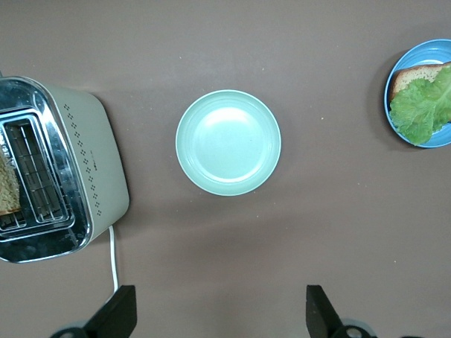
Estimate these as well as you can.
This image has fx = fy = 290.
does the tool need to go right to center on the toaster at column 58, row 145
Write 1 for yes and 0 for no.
0
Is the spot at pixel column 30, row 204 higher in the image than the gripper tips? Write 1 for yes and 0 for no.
1
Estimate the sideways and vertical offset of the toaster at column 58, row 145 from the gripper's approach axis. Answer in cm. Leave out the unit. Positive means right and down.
-23.0, -9.1
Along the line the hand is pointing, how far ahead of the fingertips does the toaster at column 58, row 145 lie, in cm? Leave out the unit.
22.0
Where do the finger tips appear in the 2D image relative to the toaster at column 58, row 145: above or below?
below
